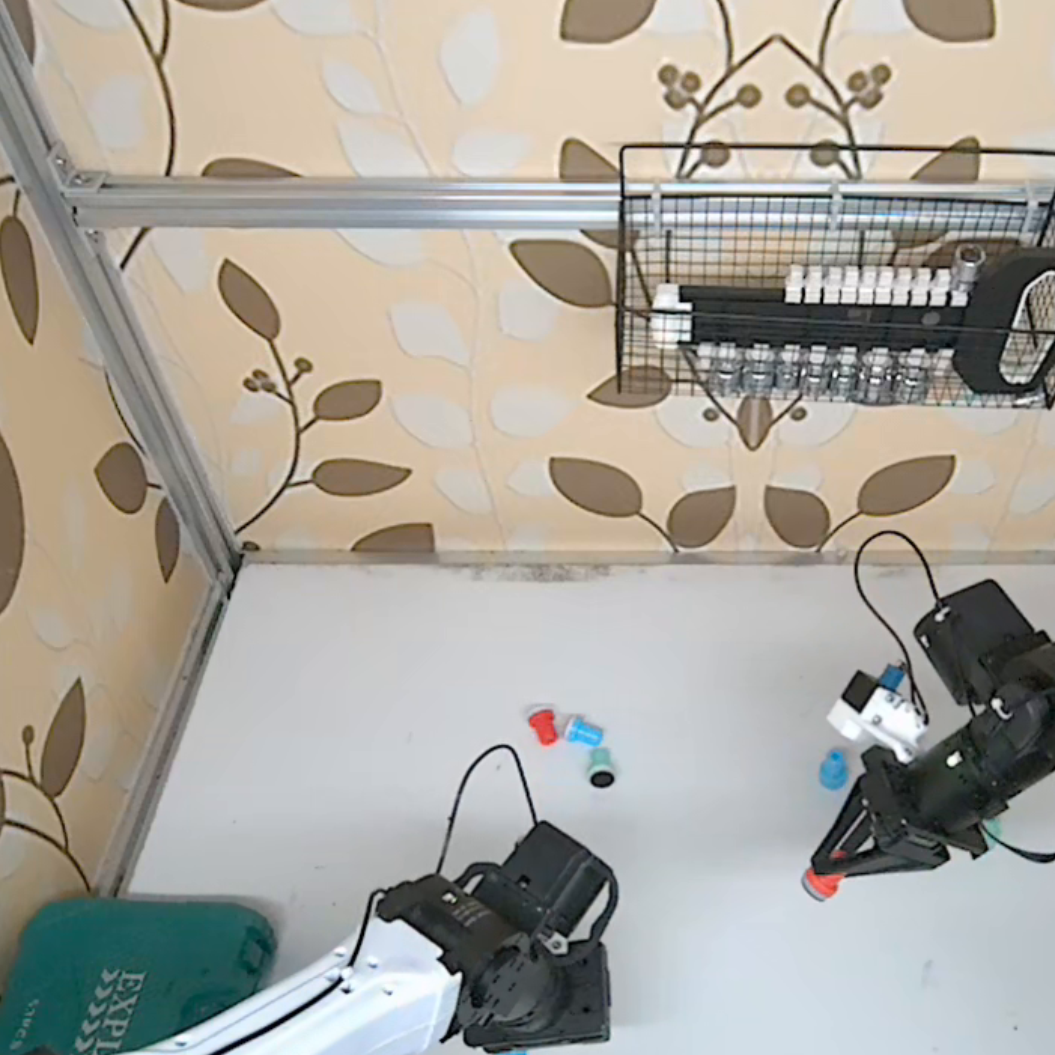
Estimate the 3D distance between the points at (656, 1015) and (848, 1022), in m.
0.167
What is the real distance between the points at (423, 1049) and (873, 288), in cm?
61.2
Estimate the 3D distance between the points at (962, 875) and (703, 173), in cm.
60.8
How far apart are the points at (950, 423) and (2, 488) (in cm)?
86.3
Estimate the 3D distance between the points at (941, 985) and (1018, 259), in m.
0.574
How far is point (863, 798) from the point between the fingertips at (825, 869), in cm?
6.9
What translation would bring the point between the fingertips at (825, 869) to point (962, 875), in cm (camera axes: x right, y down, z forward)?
9.2, -0.1, -2.9
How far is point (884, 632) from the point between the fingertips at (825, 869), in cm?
17.8
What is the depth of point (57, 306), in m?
0.973
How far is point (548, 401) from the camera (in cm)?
110.2
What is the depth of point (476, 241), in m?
0.978
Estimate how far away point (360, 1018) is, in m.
0.535
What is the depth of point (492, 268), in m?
0.993
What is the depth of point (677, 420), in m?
1.125
